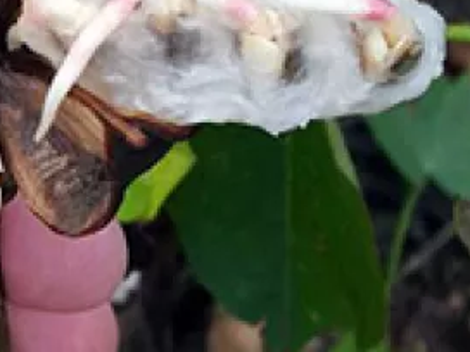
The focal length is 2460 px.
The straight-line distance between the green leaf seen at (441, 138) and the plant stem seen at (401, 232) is 2.2cm.
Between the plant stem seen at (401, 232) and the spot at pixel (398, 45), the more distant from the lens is the plant stem seen at (401, 232).
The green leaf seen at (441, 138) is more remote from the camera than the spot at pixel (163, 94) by 13.5cm.
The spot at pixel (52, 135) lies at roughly 27.8cm from the camera.
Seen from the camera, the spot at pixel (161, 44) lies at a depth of 26.5cm.
